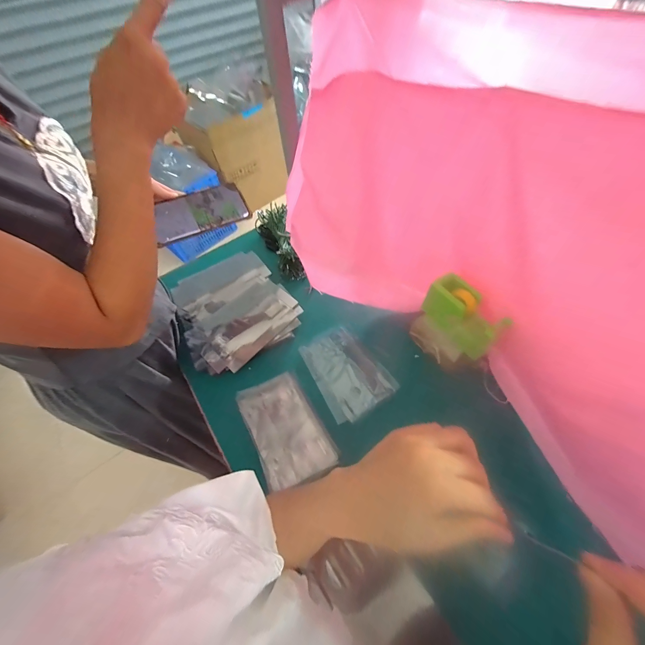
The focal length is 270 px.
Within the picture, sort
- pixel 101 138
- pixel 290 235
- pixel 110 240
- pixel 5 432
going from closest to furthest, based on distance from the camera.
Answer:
pixel 101 138 → pixel 110 240 → pixel 290 235 → pixel 5 432

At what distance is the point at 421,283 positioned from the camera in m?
0.519

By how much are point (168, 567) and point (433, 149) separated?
0.605 m

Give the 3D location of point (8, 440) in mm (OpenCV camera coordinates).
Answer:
(-1491, 559, 1285)

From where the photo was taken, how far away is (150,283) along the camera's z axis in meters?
0.345

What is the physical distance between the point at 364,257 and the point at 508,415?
0.380m

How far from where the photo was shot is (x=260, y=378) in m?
0.510

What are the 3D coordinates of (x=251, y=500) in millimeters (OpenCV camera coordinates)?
(-80, 200, 305)

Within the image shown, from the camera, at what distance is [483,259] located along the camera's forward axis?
0.451 meters

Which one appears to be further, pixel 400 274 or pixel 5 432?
pixel 5 432

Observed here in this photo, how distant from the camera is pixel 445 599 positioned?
1.154 feet

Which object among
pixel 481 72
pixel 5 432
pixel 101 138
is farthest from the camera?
pixel 5 432

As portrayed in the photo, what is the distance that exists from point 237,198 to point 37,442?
169.3 centimetres

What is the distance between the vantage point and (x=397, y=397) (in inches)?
20.63

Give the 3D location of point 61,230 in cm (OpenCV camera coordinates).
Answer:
(-27.8, -9.9, 28.9)

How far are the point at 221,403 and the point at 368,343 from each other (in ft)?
0.979

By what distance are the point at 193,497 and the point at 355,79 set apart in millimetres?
652

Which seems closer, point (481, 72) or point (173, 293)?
point (481, 72)

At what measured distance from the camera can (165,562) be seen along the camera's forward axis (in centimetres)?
20.1

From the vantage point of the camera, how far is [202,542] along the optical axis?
0.225 m

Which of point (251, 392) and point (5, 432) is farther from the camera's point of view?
point (5, 432)

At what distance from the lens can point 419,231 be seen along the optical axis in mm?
501

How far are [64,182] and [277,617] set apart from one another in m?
0.469
